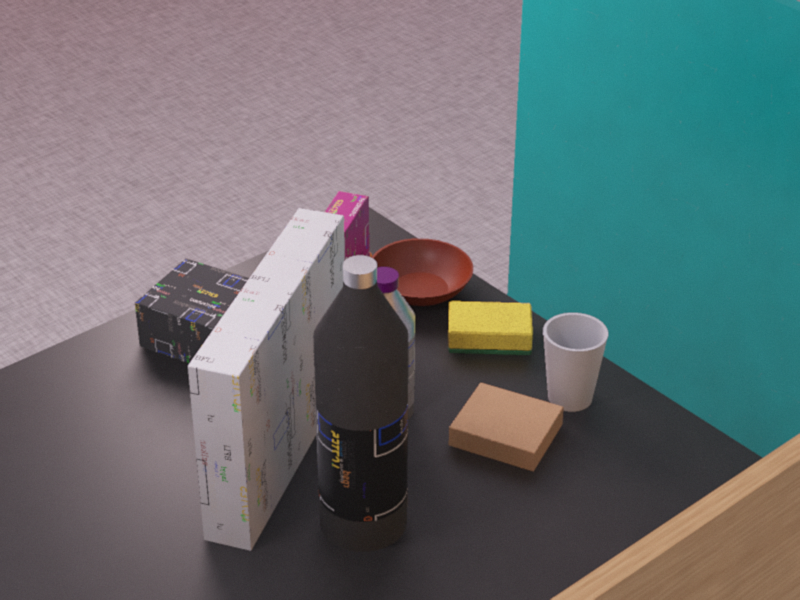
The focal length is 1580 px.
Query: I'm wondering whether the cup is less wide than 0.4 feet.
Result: Yes.
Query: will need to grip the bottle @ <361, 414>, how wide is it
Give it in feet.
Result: 0.3 feet.
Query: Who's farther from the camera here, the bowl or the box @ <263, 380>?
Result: The bowl.
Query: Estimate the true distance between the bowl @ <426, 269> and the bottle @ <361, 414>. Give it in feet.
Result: 1.7 feet.
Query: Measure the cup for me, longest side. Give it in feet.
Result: 0.3 feet.
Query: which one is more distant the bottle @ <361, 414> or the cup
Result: The cup.
